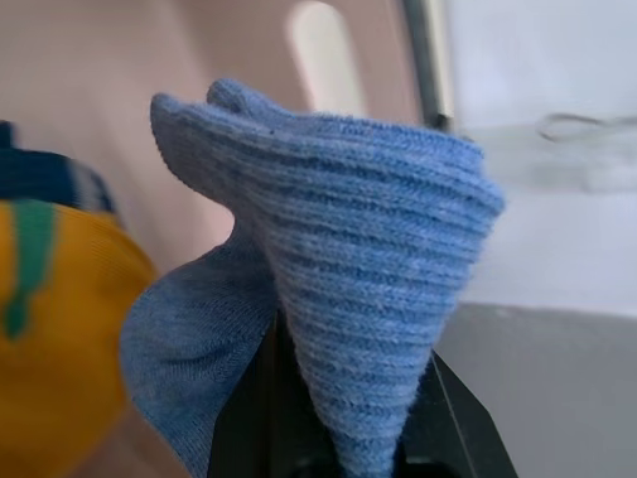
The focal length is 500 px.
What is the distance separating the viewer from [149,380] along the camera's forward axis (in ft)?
0.33

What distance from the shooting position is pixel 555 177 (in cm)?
48.5

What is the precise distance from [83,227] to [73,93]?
64mm

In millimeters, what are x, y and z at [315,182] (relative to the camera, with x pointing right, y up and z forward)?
(0, 6, 56)

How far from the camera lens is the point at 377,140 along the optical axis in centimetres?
5.5

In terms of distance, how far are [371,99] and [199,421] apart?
16.4 centimetres

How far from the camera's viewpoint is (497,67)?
1.839ft

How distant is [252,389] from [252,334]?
3.3 cm

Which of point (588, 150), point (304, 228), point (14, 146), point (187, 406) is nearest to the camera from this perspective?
point (304, 228)

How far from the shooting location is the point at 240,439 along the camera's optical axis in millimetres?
59

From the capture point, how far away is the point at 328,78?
226 mm

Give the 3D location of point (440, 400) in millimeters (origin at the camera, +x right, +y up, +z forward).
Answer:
(16, -21, 65)

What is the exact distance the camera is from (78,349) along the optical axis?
0.448 feet

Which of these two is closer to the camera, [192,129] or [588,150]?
[192,129]

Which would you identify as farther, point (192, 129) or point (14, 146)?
point (14, 146)

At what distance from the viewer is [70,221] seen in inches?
5.18

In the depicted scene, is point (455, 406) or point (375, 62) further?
point (375, 62)

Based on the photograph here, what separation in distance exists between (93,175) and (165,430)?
0.325 ft

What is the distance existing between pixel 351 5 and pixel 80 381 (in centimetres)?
16.6

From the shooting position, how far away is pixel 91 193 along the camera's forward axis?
0.15m

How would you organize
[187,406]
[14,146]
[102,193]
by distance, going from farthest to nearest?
[102,193]
[14,146]
[187,406]

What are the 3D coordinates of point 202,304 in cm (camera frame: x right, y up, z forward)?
(-2.4, -1.4, 10.2)
